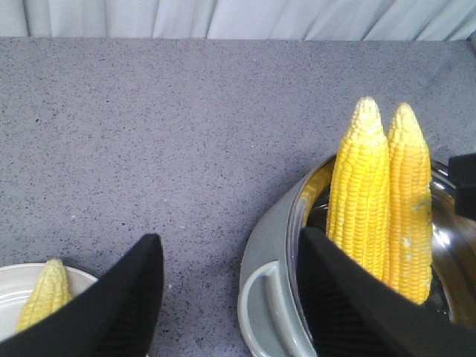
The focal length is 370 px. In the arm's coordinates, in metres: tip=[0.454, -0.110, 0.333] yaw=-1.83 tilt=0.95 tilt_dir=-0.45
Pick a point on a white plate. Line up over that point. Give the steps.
White plate: at (18, 278)
Where the gripper would land: (146, 341)
Offset right in the image ≈ -0.113 m
Offset up in the image ≈ 0.044 m
Image right, in the arm's axes = (cos(yaw), sin(yaw)) = (cos(-1.83), sin(-1.83)) = (-0.256, -0.967)
Image up, in the arm's axes = (-sin(yaw), cos(yaw)) = (0.967, -0.256)
Move = offset right × image right + offset up × image up = -0.113 × (-0.256, -0.967) + 0.044 × (0.967, -0.256) = (0.071, 0.098) m
Target = tip + move = (0.454, -0.110) + (0.071, 0.098) = (0.525, -0.012) m
Distance to move = √(0.071² + 0.098²) = 0.121 m
Lined up before the move (within 0.02 m)? 0.121 ≥ 0.02, so no
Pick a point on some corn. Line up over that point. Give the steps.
Corn: at (359, 200)
Where the gripper would land: (146, 341)
Offset right in the image ≈ 0.142 m
Offset up in the image ≈ 0.090 m
Image right, in the arm's axes = (cos(yaw), sin(yaw)) = (cos(-1.83), sin(-1.83)) = (-0.256, -0.967)
Image up, in the arm's axes = (-sin(yaw), cos(yaw)) = (0.967, -0.256)
Move = offset right × image right + offset up × image up = 0.142 × (-0.256, -0.967) + 0.090 × (0.967, -0.256) = (0.051, -0.160) m
Target = tip + move = (0.454, -0.110) + (0.051, -0.160) = (0.505, -0.270) m
Distance to move = √(0.051² + (-0.160)²) = 0.168 m
Lined up before the move (within 0.02 m)? 0.168 ≥ 0.02, so no
